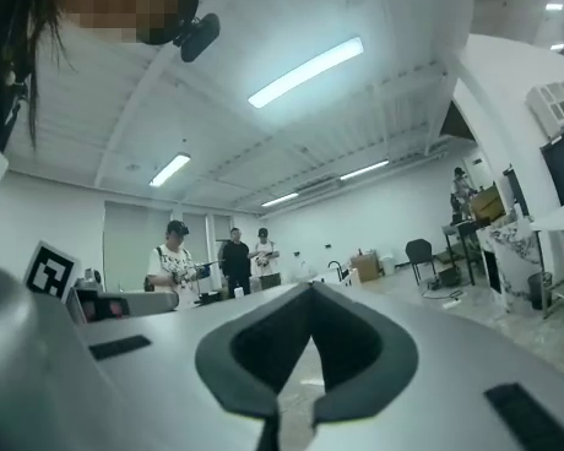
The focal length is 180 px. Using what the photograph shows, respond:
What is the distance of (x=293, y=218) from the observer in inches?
199.10

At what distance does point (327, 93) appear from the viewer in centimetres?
182.4

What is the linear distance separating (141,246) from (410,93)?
5.362 meters

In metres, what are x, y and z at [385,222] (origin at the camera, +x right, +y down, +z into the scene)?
(2.428, -0.014, 3.939)

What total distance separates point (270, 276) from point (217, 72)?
2985 mm

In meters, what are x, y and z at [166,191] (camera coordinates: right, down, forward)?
(-2.527, -0.651, 3.718)

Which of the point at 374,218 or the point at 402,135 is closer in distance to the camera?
the point at 402,135

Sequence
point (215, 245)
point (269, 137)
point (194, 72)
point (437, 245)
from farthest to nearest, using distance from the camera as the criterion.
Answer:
point (215, 245)
point (437, 245)
point (269, 137)
point (194, 72)

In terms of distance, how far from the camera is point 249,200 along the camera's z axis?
15.698 ft

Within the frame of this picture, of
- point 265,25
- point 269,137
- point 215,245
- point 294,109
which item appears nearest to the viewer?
point 265,25

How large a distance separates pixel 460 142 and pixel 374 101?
3.373 meters

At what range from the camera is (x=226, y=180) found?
3808 mm

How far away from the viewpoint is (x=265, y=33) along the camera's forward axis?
1.051 metres

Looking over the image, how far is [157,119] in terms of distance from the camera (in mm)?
1802

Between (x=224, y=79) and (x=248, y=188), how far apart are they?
2.907m

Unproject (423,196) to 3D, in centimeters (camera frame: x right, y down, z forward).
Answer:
(326.7, -57.5, 348.2)

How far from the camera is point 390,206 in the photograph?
3.860m

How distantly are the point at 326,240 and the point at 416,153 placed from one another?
3.113 metres

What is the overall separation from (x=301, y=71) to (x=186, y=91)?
1.204 metres

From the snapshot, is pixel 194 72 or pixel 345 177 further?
pixel 345 177

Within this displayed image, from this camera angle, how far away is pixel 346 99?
1937mm

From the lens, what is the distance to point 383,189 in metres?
3.913
